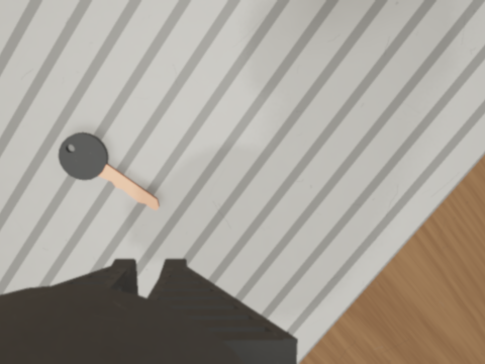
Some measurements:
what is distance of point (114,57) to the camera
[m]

Approximately 0.200 meters.

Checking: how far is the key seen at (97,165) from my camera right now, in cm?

21.1 centimeters, roughly.

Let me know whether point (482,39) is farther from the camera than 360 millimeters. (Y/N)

N

